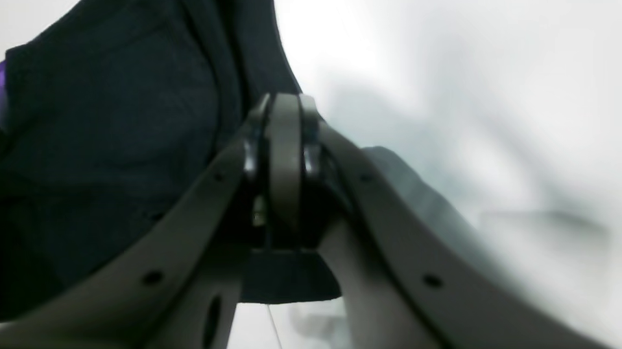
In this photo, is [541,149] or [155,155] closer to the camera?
[541,149]

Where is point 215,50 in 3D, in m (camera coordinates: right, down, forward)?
(-0.054, -0.070, 0.193)

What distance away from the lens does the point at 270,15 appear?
0.608 ft

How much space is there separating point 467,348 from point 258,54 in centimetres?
17.4

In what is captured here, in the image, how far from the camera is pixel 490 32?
157 millimetres

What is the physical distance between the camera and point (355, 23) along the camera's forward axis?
0.174 m

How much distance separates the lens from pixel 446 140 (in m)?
0.168

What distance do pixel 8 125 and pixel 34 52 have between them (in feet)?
0.202

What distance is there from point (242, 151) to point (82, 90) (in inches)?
7.90

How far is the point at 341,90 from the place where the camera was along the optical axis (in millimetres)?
180

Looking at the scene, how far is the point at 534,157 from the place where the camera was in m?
0.159

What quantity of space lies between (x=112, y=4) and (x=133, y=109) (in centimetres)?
6.9

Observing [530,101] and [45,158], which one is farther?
[45,158]

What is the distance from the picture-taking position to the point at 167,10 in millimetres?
199

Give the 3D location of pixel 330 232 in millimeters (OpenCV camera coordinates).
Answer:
(5, 15, 93)

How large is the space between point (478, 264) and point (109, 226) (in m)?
0.228

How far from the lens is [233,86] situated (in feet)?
0.635

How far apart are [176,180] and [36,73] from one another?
13.8 centimetres

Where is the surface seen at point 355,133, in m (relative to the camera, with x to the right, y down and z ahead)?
(0.022, -0.021, 0.181)

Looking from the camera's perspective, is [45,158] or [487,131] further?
[45,158]

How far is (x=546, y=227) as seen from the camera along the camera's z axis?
0.529 feet
